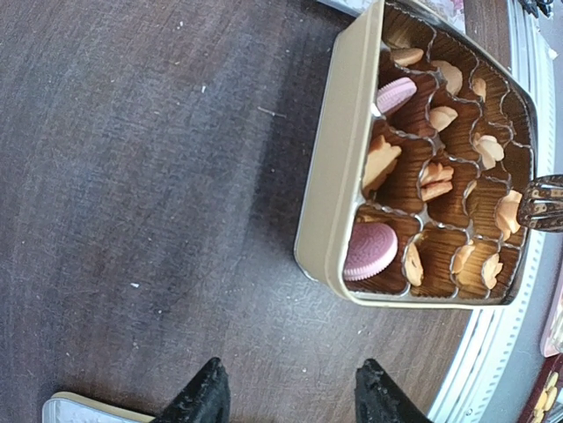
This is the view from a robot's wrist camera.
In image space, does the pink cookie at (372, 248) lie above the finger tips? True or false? true
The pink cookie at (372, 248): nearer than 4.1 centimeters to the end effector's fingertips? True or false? false
